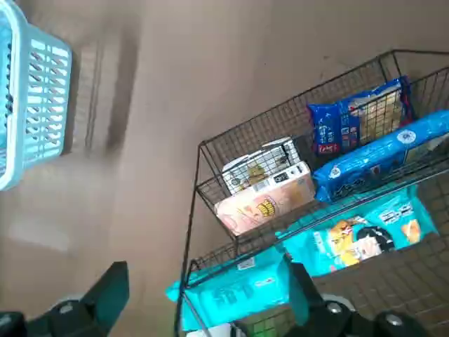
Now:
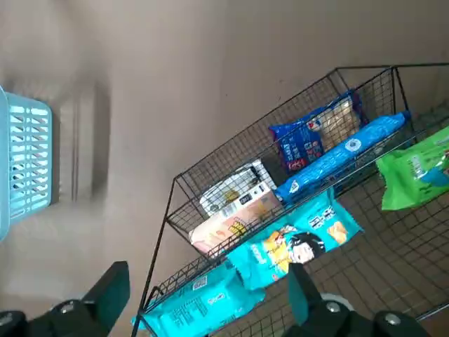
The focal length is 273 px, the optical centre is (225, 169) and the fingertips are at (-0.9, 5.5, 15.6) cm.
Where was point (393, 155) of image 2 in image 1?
out of view
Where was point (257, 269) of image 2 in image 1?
[313, 257]
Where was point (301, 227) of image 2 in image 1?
[371, 220]
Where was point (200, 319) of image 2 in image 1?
[244, 301]
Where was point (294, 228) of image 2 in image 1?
[364, 220]
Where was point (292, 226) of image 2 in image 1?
[363, 218]
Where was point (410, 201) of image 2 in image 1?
out of view
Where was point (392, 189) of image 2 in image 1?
out of view
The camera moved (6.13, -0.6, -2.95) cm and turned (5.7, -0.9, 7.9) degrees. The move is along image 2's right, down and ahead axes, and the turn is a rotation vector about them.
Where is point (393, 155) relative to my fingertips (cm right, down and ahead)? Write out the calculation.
Same point in image 1: out of view, so can't triangulate
Estimated depth ≈ 23.0 cm
Right of the camera = (x - centre x) * depth / focal length = (393 - 225) * 23.0 / 273 = 14.2 cm
Down from the camera = (y - centre y) * depth / focal length = (155 - 169) * 23.0 / 273 = -1.2 cm
From the fingertips = (right, down, depth) - fingertips = (14.2, -1.2, 23.0) - (-0.9, 5.5, 15.6) = (15.1, -6.7, 7.4) cm
Between the fingers? no
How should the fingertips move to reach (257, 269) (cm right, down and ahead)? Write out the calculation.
Same point in image 1: (313, 257)
Lens distortion: small
Corrected for the turn = (313, 257) rotated by (-5.7, 0.9, -7.9) degrees = (335, 275)
Parallax in x = 335 - 257 = 78 px
Pixels from centre = 335 - 225 = 110 px
Depth = (focal length * move right - pixels from centre * move ahead) / parallax = (273 * 6.13 - 110 * (-2.95)) / 78 = (1673.49 - (-324.5)) / 78 = 1997.99 / 78 = 25.6 cm
Right of the camera = (x - centre x) * depth / focal length = (257 - 225) * 25.6 / 273 = 3.0 cm
Down from the camera = (y - centre y) * depth / focal length = (269 - 169) * 25.6 / 273 = 9.4 cm
From the fingertips = (right, down, depth) - fingertips = (3.0, 9.4, 25.6) - (-0.9, 5.5, 15.6) = (3.9, 3.9, 10.0) cm
Between the fingers? no
